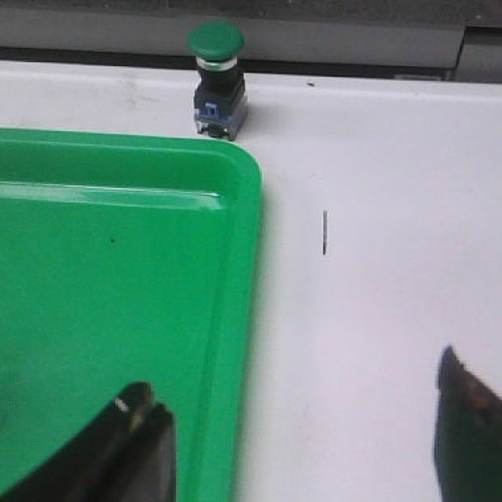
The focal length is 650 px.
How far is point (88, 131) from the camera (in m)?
0.487
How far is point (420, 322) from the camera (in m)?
0.391
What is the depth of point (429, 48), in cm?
52.3
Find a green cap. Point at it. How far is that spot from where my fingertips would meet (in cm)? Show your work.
Where the fingertips would meet: at (304, 425), depth ≈ 11.7 cm
Green cap: at (216, 40), depth ≈ 43.8 cm
Ahead = object depth - fingertip depth = 43.8 - 11.7 = 32.1 cm
Right of the fingertips ≈ -5.0 cm
Down from the fingertips ≈ -17.0 cm
Total distance = sqrt(ahead^2 + right^2 + down^2) = sqrt(32.1^2 + (-5.0)^2 + (-17.0)^2) = 36.7 cm
